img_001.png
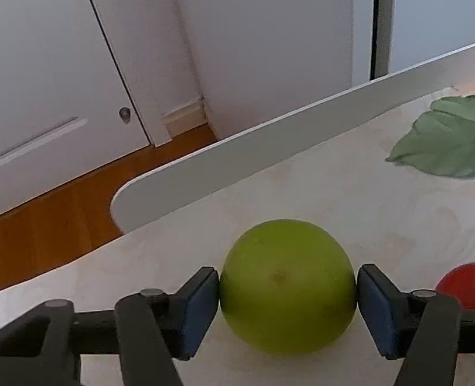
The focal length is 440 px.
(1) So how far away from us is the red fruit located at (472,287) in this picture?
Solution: roughly 5.7 inches
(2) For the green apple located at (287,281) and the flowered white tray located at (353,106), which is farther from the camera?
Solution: the flowered white tray
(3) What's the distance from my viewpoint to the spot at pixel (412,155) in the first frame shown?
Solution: roughly 8.3 inches
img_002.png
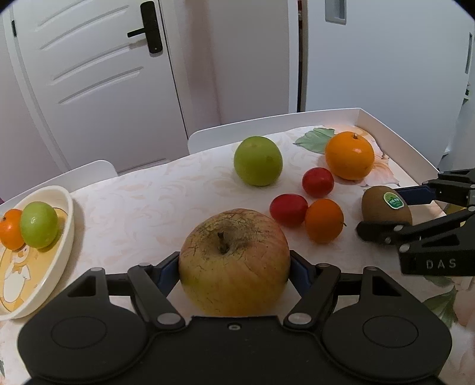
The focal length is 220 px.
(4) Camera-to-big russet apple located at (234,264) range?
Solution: roughly 4.3 inches
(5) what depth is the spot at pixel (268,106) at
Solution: roughly 17.0 inches
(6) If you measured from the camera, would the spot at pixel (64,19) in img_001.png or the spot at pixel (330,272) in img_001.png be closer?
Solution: the spot at pixel (330,272) in img_001.png
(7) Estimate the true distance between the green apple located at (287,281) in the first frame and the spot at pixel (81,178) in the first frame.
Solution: roughly 50.1 inches
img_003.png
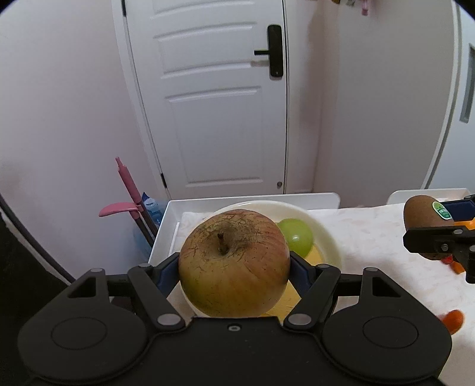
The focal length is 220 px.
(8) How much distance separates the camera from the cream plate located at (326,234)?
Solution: roughly 10.7 inches
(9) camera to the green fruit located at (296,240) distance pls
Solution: roughly 9.8 inches
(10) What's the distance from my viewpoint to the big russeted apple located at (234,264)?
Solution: roughly 4.3 inches
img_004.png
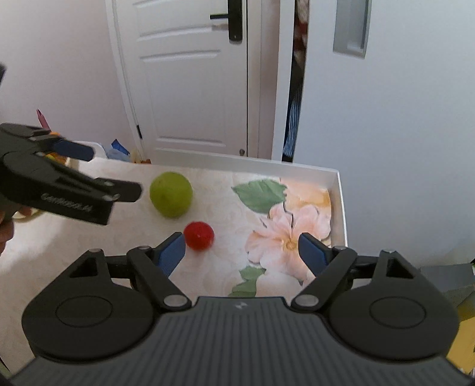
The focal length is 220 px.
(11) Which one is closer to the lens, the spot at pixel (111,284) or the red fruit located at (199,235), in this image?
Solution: the spot at pixel (111,284)
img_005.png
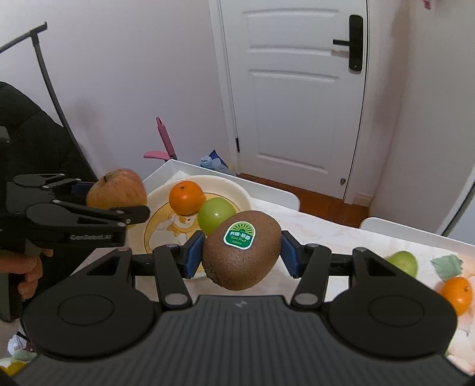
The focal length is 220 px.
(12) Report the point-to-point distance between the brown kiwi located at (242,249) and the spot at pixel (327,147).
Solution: roughly 46.9 inches
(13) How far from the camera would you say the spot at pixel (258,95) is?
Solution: roughly 46.7 inches
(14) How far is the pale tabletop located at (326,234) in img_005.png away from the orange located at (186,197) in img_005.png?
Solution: roughly 8.7 inches
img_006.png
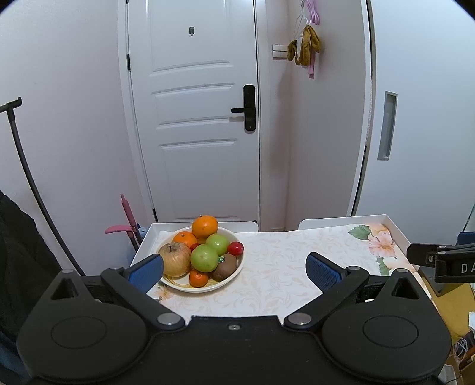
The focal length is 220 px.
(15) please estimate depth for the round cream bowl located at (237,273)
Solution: roughly 15.9 inches
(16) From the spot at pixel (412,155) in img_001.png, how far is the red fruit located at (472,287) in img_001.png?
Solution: roughly 3.4 inches
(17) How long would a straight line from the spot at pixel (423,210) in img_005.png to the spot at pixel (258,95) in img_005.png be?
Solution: roughly 40.6 inches
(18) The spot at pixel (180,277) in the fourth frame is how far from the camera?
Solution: roughly 8.3 inches
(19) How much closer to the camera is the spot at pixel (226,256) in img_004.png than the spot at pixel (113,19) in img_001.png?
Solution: 29.3 inches
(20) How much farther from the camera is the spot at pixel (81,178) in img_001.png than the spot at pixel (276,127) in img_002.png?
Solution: 40.1 inches
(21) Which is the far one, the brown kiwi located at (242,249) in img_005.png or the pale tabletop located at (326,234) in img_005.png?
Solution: the pale tabletop
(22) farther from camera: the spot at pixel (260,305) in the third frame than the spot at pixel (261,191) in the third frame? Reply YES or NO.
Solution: NO
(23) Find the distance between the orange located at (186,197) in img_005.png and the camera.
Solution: roughly 13.3 inches
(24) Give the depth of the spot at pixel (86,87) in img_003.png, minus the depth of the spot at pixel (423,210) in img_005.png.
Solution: 9.5 inches
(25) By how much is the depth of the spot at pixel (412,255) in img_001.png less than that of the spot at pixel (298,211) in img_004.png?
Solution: 3.2 inches
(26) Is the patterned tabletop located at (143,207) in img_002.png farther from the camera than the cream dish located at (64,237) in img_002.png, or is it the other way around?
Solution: the patterned tabletop
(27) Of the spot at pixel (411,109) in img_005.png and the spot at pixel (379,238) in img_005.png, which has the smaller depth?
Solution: the spot at pixel (379,238) in img_005.png
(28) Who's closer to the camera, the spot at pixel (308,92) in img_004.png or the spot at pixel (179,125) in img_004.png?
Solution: the spot at pixel (308,92) in img_004.png
